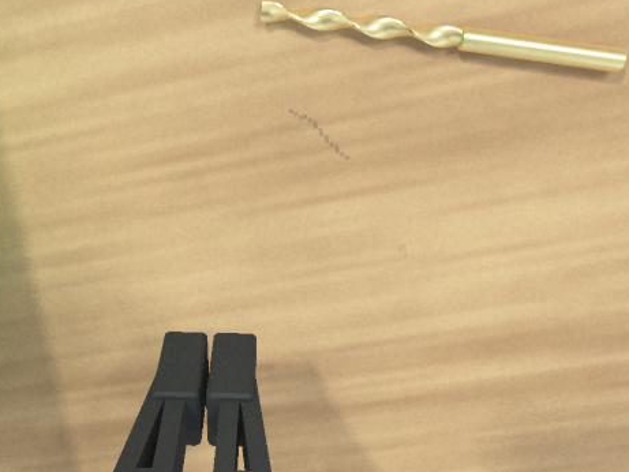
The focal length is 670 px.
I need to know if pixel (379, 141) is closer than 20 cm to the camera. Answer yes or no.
yes
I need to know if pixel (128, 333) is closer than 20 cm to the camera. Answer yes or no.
yes
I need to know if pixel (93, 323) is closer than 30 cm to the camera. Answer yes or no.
yes
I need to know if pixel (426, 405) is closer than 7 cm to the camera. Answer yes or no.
no
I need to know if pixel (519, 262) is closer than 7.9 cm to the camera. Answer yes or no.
no
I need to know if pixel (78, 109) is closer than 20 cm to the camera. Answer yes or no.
yes
